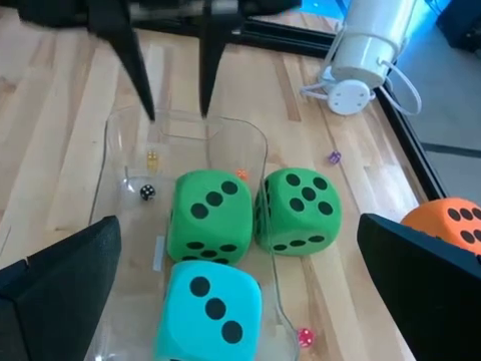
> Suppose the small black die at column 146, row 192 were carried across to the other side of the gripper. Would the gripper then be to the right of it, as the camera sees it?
no
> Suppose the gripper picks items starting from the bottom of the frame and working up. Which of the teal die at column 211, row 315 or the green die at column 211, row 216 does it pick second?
the green die
